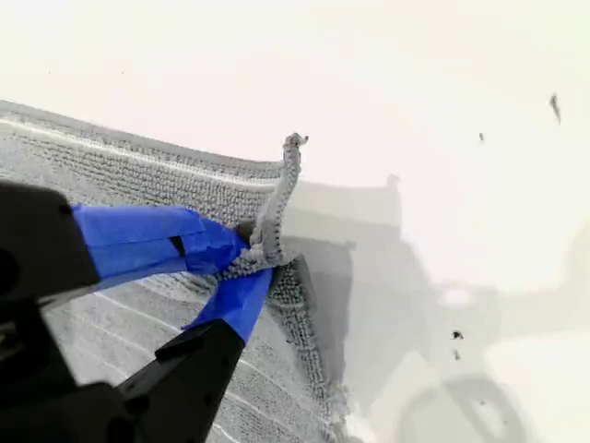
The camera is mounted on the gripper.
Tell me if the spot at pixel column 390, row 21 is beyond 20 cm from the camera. No
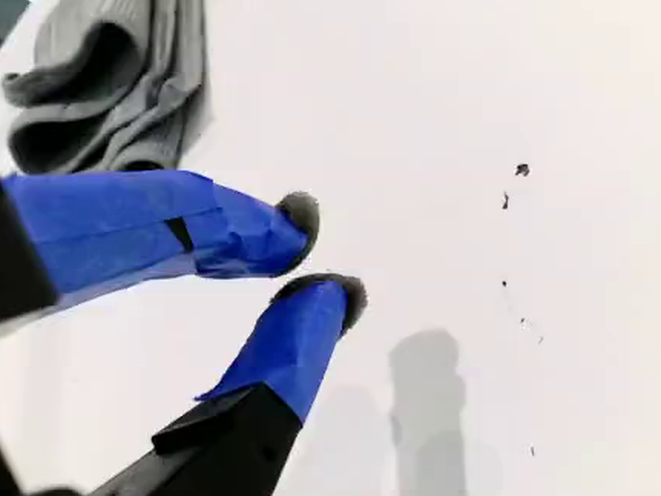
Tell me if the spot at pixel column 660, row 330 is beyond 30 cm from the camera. No
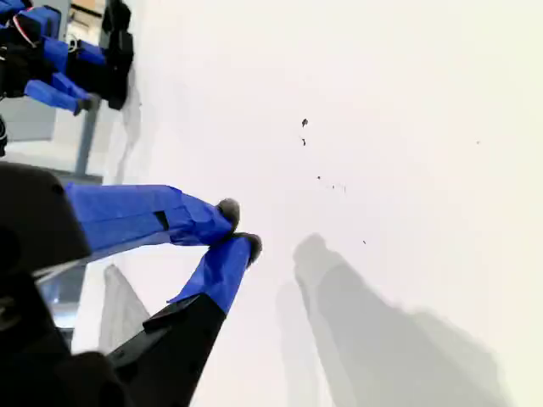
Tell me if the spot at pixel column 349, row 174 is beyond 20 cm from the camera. No
